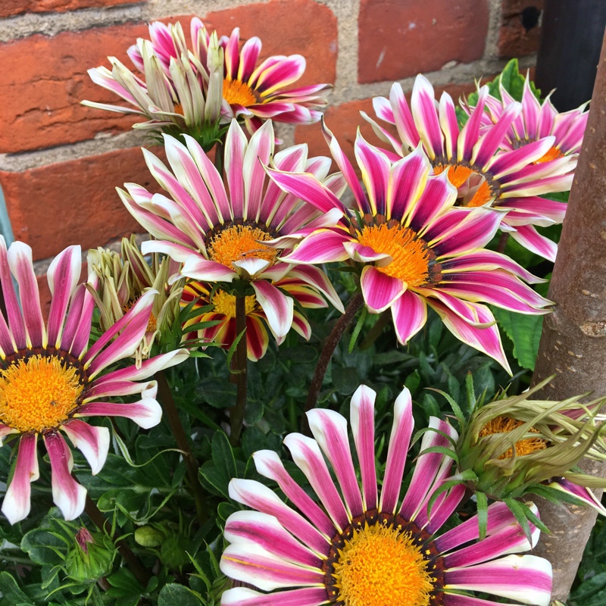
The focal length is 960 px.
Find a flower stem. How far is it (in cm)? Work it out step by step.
Position in the image: (181, 443)
Opposite edges: (160, 370), (205, 520)
Span in the image = √((205 - 160)² + (520 - 370)²) = 157 px
Physical span ≈ 4.9 cm
Depth = focal length × physical span / span in the image = 960 × 4.9 / 157 = 30.0 cm
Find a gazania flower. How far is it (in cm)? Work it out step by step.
Position in the image: (414, 246)
Opposite edges: (269, 171), (544, 312)
Span in the image = √((544 - 269)² + (312 - 171)²) = 309 px
Physical span ≈ 9.0 cm
Depth = focal length × physical span / span in the image = 960 × 9.0 / 309 = 28.0 cm
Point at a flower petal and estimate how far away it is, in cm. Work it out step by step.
Position in the image: (64, 477)
Opposite edges: (51, 432), (74, 518)
Span in the image = √((74 - 51)² + (518 - 432)²) = 89 px
Physical span ≈ 2.3 cm
Depth = focal length × physical span / span in the image = 960 × 2.3 / 89 = 24.8 cm
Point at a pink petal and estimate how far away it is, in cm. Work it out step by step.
Position in the image: (397, 452)
Opposite edges: (388, 511), (406, 388)
Span in the image = √((406 - 388)² + (511 - 388)²) = 124 px
Physical span ≈ 3.7 cm
Depth = focal length × physical span / span in the image = 960 × 3.7 / 124 = 28.6 cm
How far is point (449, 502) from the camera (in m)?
0.285
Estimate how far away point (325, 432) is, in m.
0.276
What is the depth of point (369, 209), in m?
0.294
